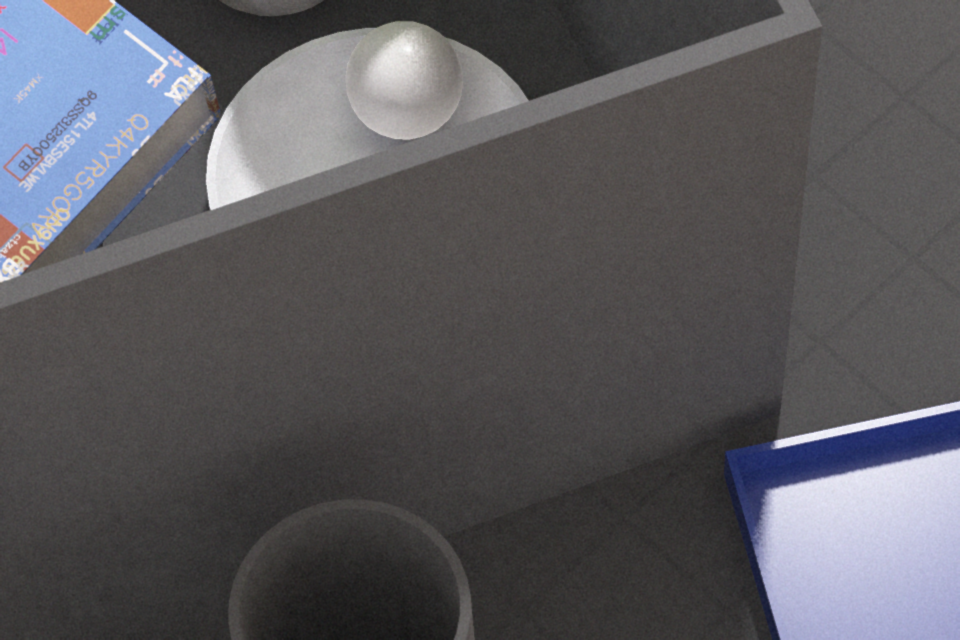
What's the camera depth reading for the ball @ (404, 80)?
102.5 centimetres
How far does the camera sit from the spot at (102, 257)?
79.2 centimetres
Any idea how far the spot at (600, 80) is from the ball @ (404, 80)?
21.8 centimetres
